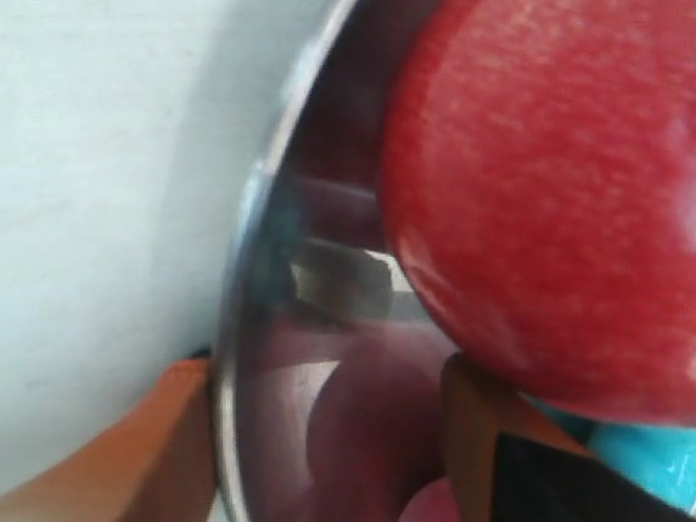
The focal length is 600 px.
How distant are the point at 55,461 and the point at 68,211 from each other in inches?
1.80

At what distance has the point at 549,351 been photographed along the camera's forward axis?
0.281 ft

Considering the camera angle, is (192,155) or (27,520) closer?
(27,520)

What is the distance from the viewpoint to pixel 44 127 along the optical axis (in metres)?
0.085

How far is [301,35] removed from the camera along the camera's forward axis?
0.316 feet

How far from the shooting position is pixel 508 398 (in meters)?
0.099

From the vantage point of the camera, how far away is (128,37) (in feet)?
0.281

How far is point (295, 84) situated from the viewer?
0.098 metres

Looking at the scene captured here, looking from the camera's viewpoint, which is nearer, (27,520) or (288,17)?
(27,520)

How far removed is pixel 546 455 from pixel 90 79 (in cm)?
8.3

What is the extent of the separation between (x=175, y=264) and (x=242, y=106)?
1.15 inches

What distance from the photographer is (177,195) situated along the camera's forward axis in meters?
0.098

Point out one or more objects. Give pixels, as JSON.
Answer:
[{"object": "apple", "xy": [551, 189]}]

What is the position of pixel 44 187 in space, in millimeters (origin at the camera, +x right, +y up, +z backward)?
(-45, 11, -88)

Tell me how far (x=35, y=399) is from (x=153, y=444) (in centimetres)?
3.2

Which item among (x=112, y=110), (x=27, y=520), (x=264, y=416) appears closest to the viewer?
(x=27, y=520)

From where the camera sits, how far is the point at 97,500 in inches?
2.69

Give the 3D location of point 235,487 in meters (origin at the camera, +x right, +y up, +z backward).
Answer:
(-0.021, -0.043, -0.115)
